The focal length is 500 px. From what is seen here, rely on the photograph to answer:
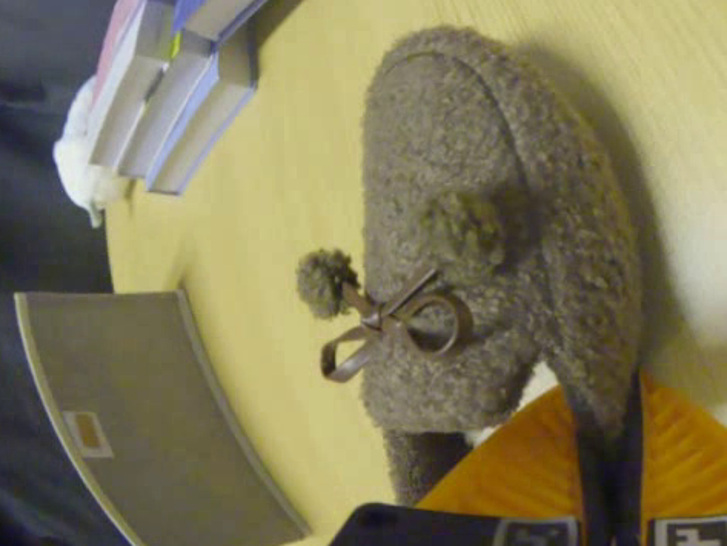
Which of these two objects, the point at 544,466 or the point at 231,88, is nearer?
the point at 544,466

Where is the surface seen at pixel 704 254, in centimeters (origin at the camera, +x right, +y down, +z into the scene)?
(10.9, -0.5, 13.5)

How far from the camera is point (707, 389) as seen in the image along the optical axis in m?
0.138

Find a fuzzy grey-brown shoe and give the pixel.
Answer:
(497,179)

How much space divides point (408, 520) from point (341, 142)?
0.222 m

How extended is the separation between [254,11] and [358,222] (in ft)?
0.625

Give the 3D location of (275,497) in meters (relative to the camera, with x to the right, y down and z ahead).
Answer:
(-0.098, 0.206, 0.380)

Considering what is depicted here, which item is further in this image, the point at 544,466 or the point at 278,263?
the point at 278,263

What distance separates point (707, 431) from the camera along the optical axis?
0.094 metres

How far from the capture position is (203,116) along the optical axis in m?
0.359

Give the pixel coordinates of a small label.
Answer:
(91, 434)

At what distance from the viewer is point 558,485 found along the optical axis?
0.092m

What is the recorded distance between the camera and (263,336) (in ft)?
1.113

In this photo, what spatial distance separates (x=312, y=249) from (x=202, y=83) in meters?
0.173

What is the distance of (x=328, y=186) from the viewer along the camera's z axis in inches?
10.71

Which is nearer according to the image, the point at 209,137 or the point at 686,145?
the point at 686,145

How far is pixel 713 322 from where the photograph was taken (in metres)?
0.135

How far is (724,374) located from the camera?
13.3 cm

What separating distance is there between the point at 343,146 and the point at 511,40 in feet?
0.359

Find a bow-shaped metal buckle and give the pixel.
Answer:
[397,329]
